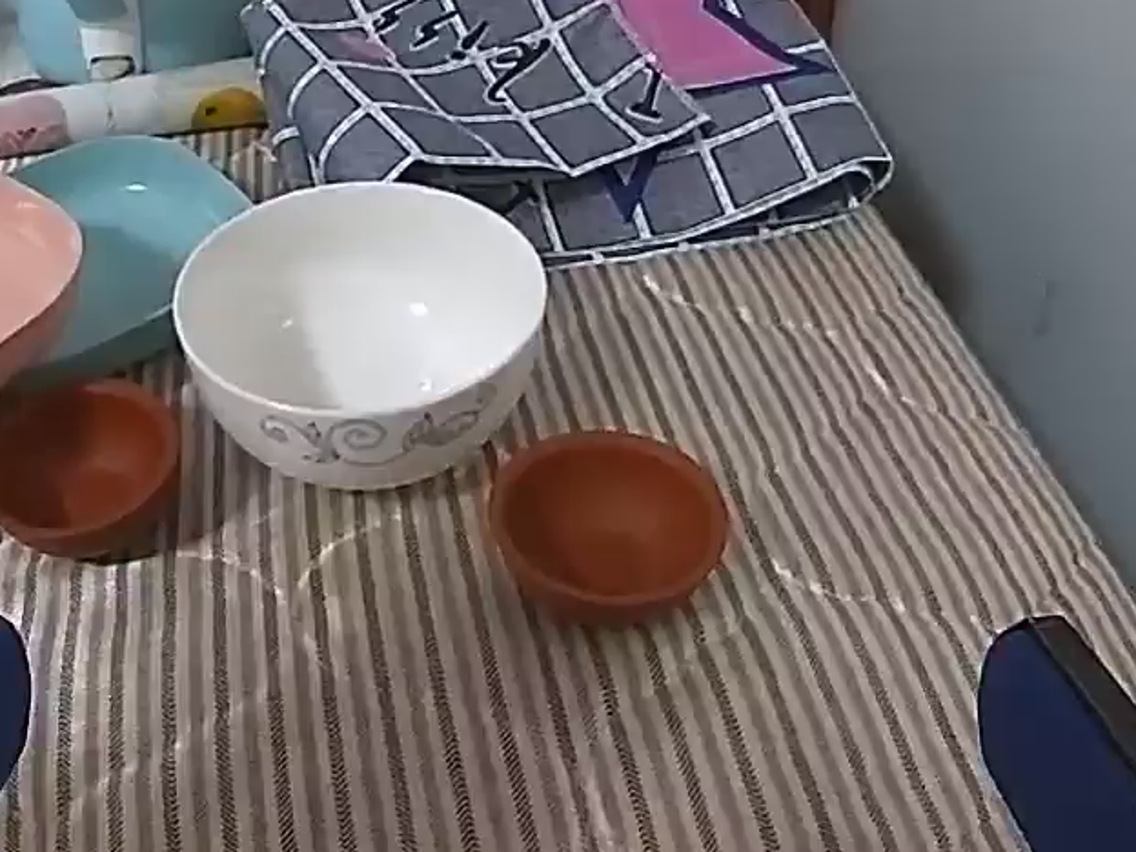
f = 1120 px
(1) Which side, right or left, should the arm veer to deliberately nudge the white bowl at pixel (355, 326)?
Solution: left
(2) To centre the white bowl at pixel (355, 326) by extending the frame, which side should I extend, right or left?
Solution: left
